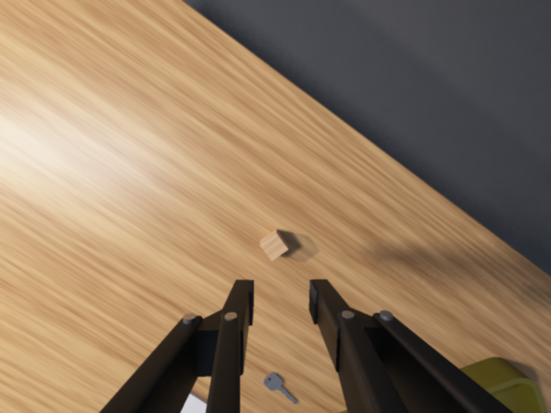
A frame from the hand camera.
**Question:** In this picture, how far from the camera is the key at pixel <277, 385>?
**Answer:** About 28.8 cm.

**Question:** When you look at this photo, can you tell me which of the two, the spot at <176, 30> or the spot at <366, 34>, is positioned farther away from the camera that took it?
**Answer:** The spot at <366, 34> is the more distant one.

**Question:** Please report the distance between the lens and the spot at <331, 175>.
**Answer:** 26.2 cm.

